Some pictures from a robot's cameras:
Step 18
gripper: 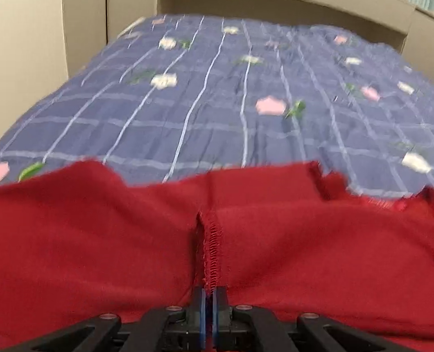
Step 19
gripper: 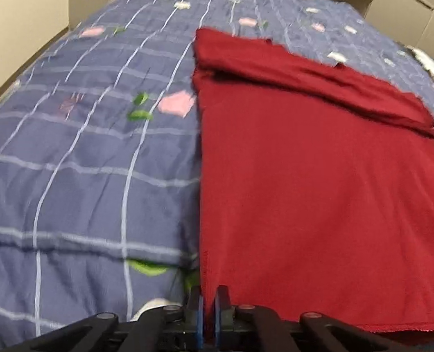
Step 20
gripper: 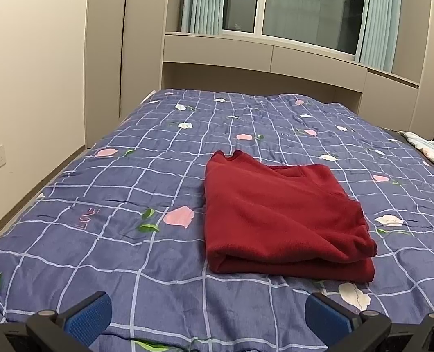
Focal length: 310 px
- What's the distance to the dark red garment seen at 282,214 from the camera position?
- 13.7 in.
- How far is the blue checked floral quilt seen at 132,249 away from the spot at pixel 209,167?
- 6.7 in.
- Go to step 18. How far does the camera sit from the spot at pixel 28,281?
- 5.9 in.
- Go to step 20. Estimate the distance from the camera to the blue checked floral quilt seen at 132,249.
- 12.6 in.
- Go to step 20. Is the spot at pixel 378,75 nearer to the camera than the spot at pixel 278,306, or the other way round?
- The spot at pixel 278,306.
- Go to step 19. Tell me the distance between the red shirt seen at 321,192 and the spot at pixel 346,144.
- 4.3 in.
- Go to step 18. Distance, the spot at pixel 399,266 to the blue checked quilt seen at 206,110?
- 10.9 in.
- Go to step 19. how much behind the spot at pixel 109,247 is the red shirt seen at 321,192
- 3.3 in.
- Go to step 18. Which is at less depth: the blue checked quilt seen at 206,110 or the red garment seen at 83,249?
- The red garment.
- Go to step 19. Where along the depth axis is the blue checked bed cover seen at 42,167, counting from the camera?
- 9.0 in.
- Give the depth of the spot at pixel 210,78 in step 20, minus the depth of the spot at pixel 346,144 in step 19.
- 65.5 in.
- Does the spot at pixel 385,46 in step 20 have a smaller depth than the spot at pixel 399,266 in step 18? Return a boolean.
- False
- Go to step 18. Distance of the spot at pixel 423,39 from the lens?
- 51.4 in.
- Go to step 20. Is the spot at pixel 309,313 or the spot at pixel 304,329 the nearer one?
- The spot at pixel 309,313.
